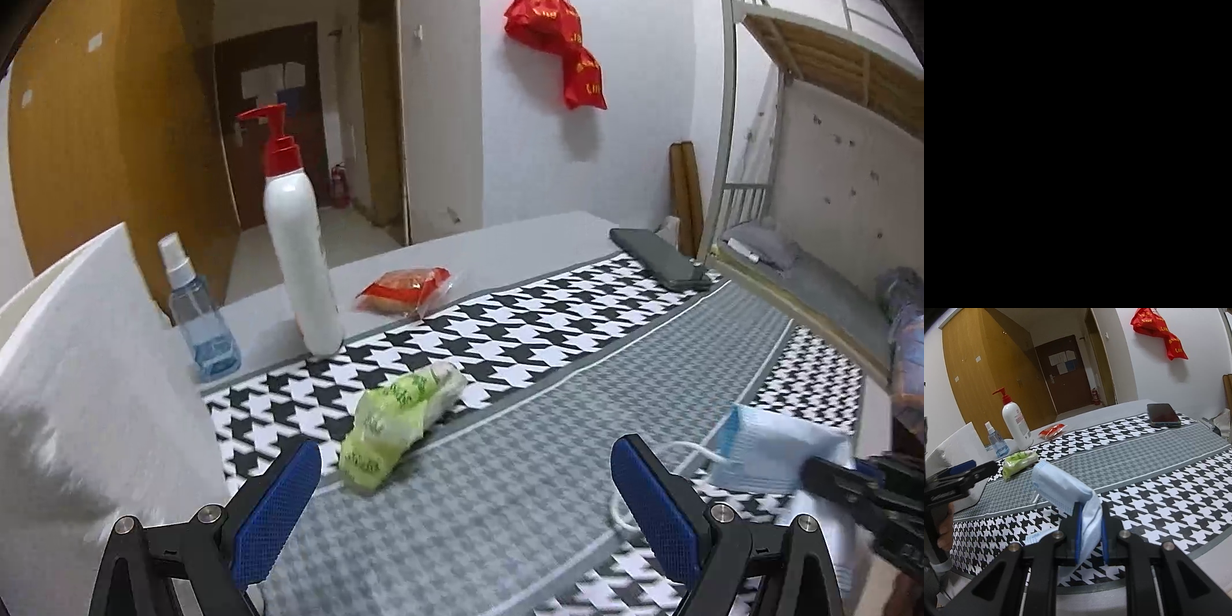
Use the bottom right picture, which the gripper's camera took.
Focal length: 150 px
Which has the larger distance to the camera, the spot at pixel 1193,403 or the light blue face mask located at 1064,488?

That would be the spot at pixel 1193,403.

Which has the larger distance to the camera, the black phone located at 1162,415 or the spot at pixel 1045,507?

That would be the black phone located at 1162,415.

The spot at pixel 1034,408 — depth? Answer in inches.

Its depth is about 85.3 inches.

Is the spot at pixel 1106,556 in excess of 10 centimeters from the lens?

no

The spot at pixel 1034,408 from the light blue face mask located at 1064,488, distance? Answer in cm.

I get 233.6 centimeters.

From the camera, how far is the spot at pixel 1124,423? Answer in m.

Its depth is about 0.353 meters.

